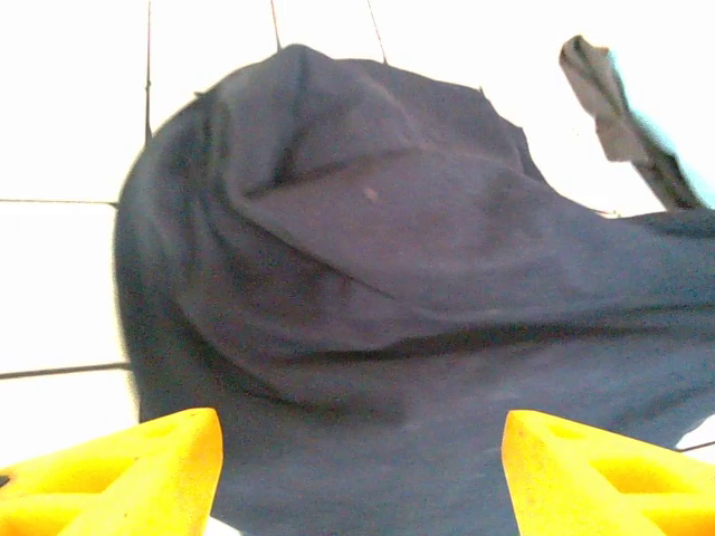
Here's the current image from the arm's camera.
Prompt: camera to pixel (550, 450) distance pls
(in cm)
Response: About 7.3 cm

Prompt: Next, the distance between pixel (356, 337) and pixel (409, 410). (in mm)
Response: About 45 mm

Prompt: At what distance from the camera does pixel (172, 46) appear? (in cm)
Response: About 33.4 cm

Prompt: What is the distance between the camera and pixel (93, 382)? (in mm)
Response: About 218 mm

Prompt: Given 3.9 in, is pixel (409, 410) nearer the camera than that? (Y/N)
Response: N

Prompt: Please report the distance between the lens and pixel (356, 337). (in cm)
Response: About 23.0 cm

